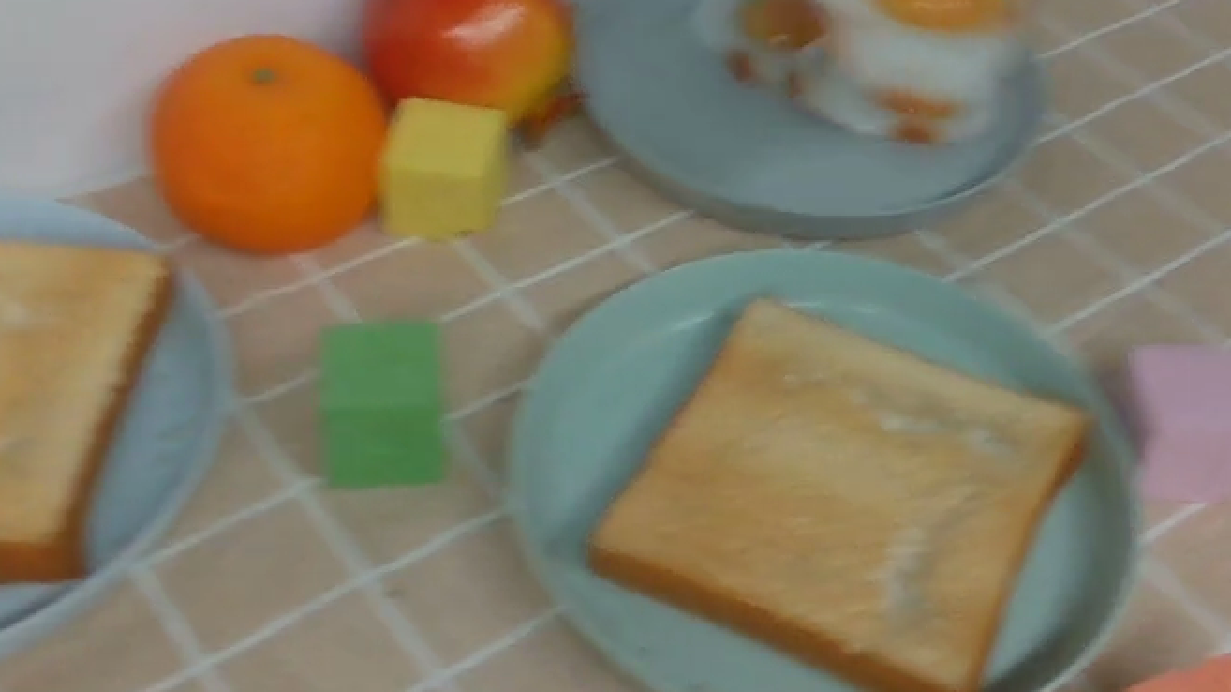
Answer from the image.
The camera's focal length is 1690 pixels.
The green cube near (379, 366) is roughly 0.03 m across.
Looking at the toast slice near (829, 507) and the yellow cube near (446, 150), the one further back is the yellow cube.
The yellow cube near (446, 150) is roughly 0.04 m across.
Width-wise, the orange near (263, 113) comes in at 0.07 m.
